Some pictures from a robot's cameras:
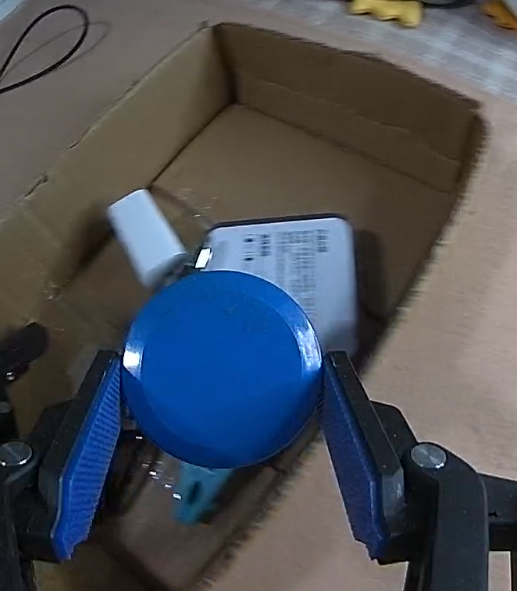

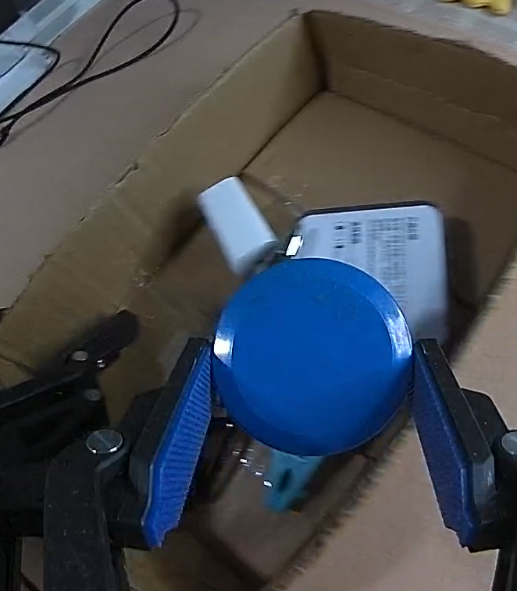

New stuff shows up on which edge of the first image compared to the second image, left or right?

right

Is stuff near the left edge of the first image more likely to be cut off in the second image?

no

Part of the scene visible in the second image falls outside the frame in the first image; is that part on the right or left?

left

